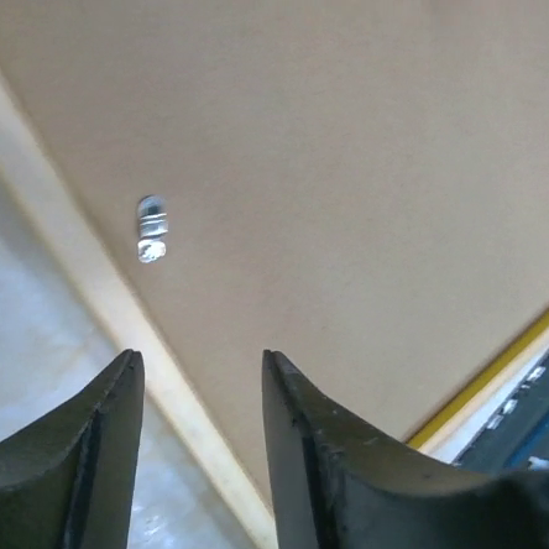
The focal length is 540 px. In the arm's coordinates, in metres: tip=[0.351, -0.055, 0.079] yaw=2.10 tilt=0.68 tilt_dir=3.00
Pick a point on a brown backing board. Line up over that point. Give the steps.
Brown backing board: at (395, 150)
Where the gripper would land: (132, 297)
Offset right in the image ≈ 0.126 m
Offset up in the image ≈ 0.048 m
Image right, in the arm's axes = (cos(yaw), sin(yaw)) = (cos(2.10), sin(2.10)) = (-0.505, 0.863)
Image up, in the arm's axes = (-sin(yaw), cos(yaw)) = (-0.863, -0.505)
Move = offset right × image right + offset up × image up = 0.126 × (-0.505, 0.863) + 0.048 × (-0.863, -0.505) = (-0.105, 0.084) m
Goal = tip + move = (0.351, -0.055) + (-0.105, 0.084) = (0.246, 0.029) m
Length of the move = √((-0.105)² + 0.084²) = 0.134 m
Lined up before moving (within 0.02 m)? 0.134 ≥ 0.02, so no
